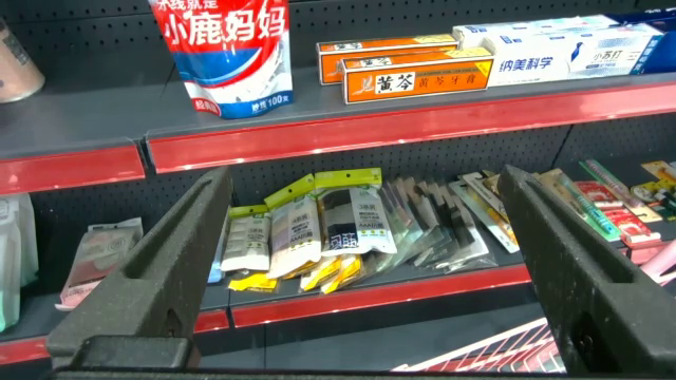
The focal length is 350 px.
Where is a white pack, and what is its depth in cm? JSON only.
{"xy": [247, 251], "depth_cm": 71.4}
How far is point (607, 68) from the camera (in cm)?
45.2
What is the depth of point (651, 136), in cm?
95.5
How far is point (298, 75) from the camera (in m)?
0.493
